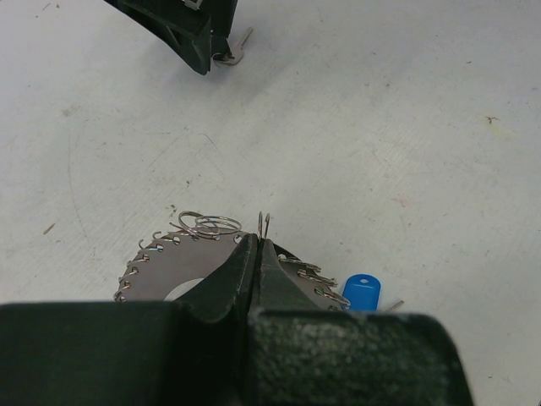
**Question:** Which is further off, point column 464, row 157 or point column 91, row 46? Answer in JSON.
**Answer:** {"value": "point column 91, row 46"}

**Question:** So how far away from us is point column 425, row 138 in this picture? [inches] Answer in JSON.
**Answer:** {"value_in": 10.3}

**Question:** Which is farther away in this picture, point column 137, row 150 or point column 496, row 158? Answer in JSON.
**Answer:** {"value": "point column 137, row 150"}

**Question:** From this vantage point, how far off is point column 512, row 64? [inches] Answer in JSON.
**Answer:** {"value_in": 10.9}

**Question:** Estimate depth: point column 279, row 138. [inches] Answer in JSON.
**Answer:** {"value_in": 11.2}

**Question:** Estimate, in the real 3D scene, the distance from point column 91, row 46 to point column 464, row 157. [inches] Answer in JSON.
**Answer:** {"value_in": 15.8}

